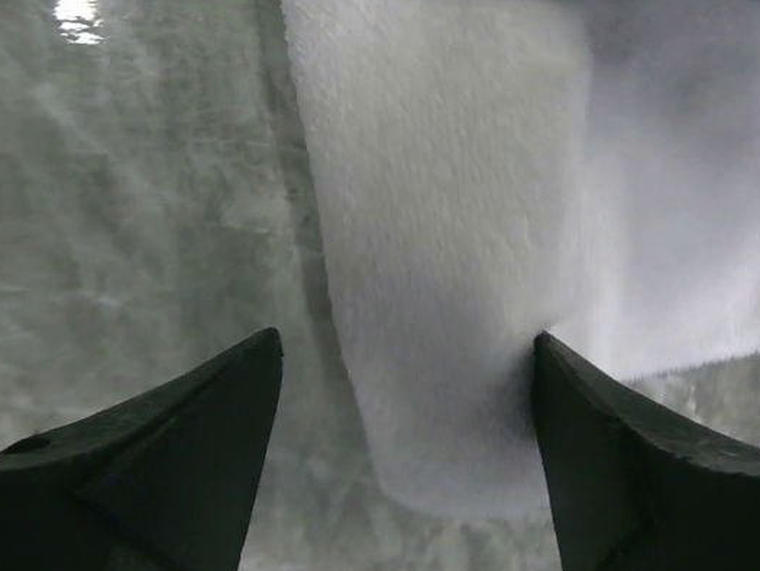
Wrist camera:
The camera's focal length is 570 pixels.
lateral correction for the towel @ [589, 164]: Right.
